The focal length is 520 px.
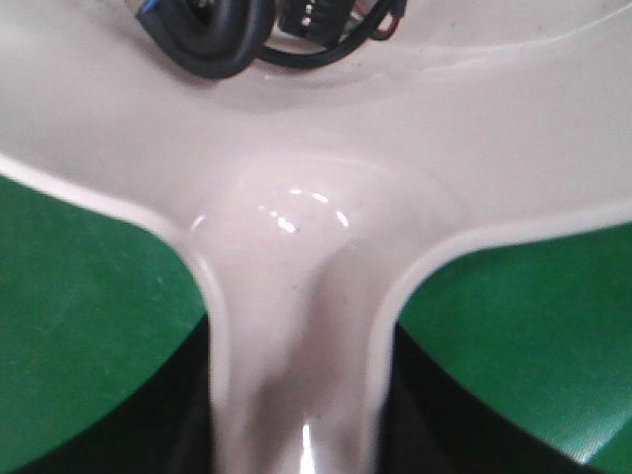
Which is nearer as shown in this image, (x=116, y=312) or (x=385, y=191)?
(x=385, y=191)

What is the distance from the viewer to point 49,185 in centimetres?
8.8

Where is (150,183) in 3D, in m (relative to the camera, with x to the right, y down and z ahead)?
(-0.034, -0.011, 0.105)

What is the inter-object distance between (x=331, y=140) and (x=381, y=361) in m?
0.058

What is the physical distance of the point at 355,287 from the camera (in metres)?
0.109

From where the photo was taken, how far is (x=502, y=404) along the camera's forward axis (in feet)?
0.614

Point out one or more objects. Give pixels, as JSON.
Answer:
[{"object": "cable", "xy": [214, 22]}]

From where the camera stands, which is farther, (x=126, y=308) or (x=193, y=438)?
(x=126, y=308)

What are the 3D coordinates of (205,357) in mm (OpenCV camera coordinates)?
(-20, 22, 97)

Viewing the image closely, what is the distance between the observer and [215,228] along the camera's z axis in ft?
0.378

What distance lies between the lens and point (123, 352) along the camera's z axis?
0.209 m

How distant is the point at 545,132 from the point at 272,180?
6.4cm

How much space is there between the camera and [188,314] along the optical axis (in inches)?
7.56

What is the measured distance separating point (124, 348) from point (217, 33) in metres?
0.144

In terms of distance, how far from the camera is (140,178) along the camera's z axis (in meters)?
0.104

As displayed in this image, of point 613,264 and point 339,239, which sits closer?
point 339,239

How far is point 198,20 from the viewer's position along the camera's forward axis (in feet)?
0.357

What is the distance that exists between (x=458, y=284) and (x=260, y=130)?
0.264ft
